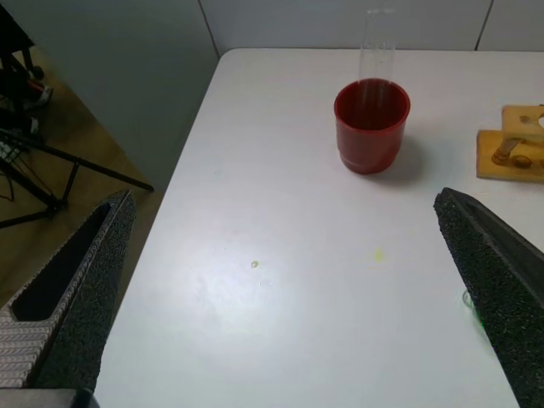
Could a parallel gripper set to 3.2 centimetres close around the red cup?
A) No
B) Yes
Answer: A)
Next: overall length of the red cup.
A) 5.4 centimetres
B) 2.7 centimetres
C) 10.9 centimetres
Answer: C)
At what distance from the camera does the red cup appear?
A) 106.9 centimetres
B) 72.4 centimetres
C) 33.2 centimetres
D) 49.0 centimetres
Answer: D)
